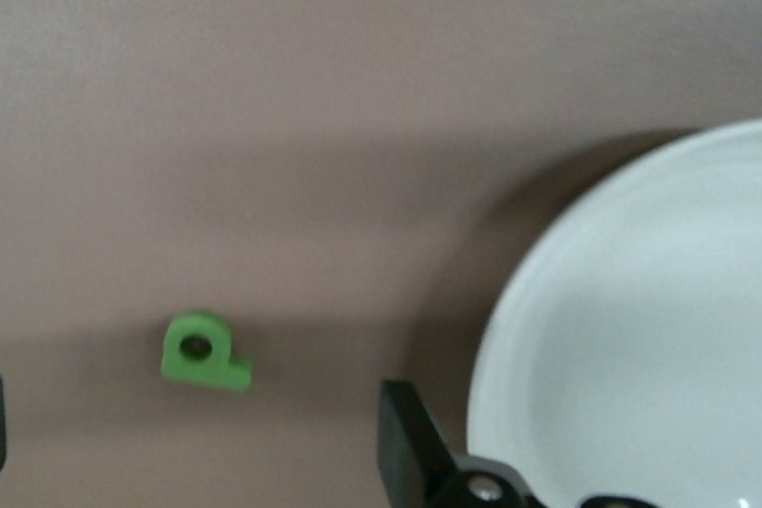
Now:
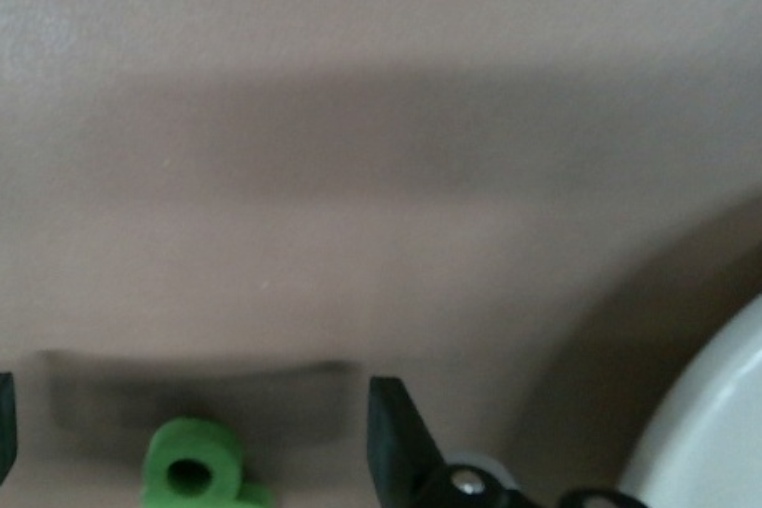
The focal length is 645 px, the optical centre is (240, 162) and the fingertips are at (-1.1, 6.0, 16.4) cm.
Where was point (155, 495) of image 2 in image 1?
[172, 360]
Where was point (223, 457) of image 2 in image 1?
[219, 335]
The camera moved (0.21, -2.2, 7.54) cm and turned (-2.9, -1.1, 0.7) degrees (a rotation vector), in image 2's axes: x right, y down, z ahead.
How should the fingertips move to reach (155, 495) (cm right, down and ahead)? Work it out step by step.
In image 1: (172, 360)
Lens distortion: small
Without the rotation = (172, 360) rotated by (2.9, 1.1, -0.7) degrees = (188, 325)
Shift in y = 325 − 495 = -170 px
Pixels from centre = 325 − 162 = 163 px
Depth = (focal length × move down − pixels from centre × move ahead) ÷ shift = (645 × (-2.2) − 163 × 7.54) ÷ (-170) = (-1419 − 1229.02) ÷ (-170) = -2648.02 ÷ (-170) = 15.6 cm
Right of the camera = (x − centre x) × depth ÷ focal length = (155 − 240) × 15.6 ÷ 645 = -2.1 cm
Down from the camera = (y − centre y) × depth ÷ focal length = (495 − 162) × 15.6 ÷ 645 = 8.1 cm
Offset = (right, down, depth) − fingertips = (-2.1, 8.1, 15.6) − (-1.1, 6.0, 16.4) = (-1.0, 2.1, -0.8) cm
If I closed now, would that point be between the fingertips? no
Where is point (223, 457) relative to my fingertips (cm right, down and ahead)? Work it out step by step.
In image 1: (219, 335)
Lens distortion: small
Without the rotation = (219, 335) rotated by (2.9, 1.1, -0.7) degrees = (233, 301)
Shift in y = 301 − 457 = -156 px
Pixels from centre = 301 − 162 = 139 px
Depth = (focal length × move down − pixels from centre × move ahead) ÷ shift = (645 × (-2.2) − 139 × 7.54) ÷ (-156) = (-1419 − 1048.06) ÷ (-156) = -2467.06 ÷ (-156) = 15.8 cm
Right of the camera = (x − centre x) × depth ÷ focal length = (223 − 240) × 15.8 ÷ 645 = -0.4 cm
Down from the camera = (y − centre y) × depth ÷ focal length = (457 − 162) × 15.8 ÷ 645 = 7.2 cm
Offset = (right, down, depth) − fingertips = (-0.4, 7.2, 15.8) − (-1.1, 6.0, 16.4) = (0.7, 1.2, -0.6) cm
If I closed now, would that point be between the fingertips? maybe
